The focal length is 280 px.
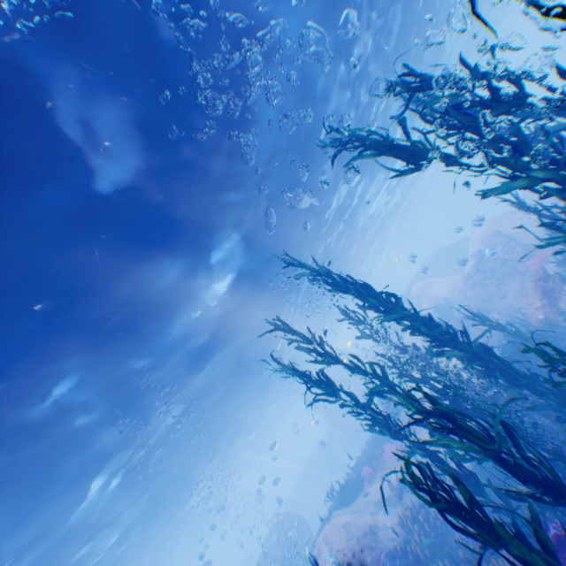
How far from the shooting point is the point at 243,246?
12.9 m

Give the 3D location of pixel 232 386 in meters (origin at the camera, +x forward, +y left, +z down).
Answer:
(20.53, 3.69, 7.47)

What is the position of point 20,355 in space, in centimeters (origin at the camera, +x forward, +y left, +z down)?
(717, 665, 185)

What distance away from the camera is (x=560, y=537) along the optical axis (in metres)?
4.27

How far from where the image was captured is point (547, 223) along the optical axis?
5195mm

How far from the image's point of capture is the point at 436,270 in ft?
111

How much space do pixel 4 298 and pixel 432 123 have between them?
9.54m

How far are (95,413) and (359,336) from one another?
1002cm

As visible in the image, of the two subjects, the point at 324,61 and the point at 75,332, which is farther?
the point at 324,61

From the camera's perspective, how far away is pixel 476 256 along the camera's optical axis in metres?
21.3

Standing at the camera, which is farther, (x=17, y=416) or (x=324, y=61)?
(x=324, y=61)

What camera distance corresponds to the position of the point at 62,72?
5246 millimetres

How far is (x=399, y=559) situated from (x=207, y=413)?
1311cm

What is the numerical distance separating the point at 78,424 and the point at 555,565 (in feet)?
40.7

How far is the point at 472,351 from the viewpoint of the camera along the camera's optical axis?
6.43 metres

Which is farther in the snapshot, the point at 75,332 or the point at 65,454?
the point at 65,454

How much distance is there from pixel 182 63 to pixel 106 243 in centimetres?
490

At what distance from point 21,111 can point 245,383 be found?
20882 millimetres

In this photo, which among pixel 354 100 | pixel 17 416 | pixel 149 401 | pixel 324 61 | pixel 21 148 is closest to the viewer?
pixel 21 148

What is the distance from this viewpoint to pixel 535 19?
61594mm

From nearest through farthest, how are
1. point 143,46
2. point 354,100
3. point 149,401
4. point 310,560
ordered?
point 310,560 < point 143,46 < point 149,401 < point 354,100

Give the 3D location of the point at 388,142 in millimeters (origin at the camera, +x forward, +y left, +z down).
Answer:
(5523, -2063, -2736)

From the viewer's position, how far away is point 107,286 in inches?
323
